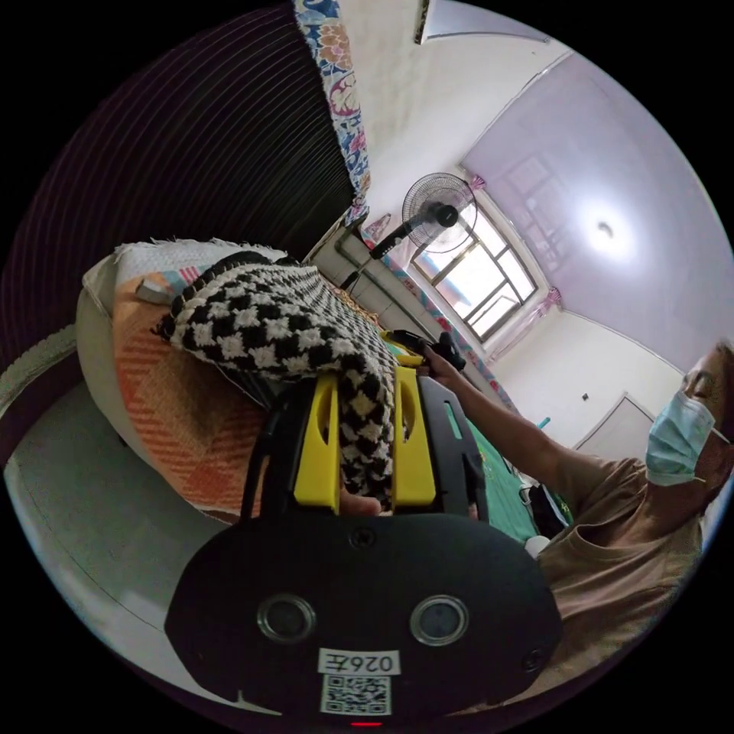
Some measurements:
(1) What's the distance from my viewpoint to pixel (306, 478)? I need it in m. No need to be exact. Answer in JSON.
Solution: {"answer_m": 0.07}
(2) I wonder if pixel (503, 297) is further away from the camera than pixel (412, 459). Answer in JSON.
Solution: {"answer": true}
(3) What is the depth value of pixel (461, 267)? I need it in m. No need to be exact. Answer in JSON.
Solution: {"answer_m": 3.57}
